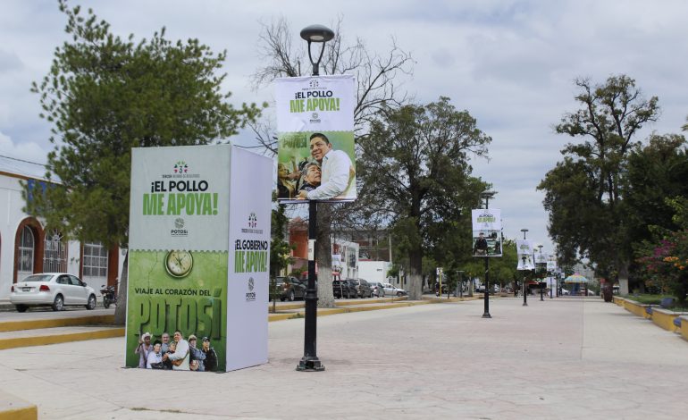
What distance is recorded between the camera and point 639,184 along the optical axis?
1156 inches

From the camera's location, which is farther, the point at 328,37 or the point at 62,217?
the point at 62,217

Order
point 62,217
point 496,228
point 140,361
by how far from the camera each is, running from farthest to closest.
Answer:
point 496,228 > point 62,217 > point 140,361

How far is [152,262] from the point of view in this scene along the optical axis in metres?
11.4

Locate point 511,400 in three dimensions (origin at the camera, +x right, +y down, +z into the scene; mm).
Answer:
(2004, 2282, 8578)

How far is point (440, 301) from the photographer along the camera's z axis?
178 feet

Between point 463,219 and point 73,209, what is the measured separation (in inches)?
1403

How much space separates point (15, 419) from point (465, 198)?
43.8 meters

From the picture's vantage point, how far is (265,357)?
12234 mm

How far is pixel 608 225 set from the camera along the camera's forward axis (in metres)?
54.3

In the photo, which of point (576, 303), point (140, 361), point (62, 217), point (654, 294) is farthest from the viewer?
point (576, 303)

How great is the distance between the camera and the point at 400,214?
48.3 m

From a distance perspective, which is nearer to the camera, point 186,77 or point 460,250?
point 186,77

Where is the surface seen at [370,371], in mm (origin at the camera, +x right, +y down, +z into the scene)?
(417, 2550, 11336)

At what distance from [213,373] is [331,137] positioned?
416cm

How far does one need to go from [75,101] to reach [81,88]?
490 mm

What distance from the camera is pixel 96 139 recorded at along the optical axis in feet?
60.8

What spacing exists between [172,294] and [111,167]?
24.2ft

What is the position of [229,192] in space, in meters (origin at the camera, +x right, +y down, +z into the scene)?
(-1.78, -0.27, 11.12)

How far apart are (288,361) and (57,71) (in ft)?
34.6

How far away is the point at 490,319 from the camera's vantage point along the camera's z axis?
28.2 meters

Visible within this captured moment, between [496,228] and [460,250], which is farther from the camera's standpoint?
[460,250]

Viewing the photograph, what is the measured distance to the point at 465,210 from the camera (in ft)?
162
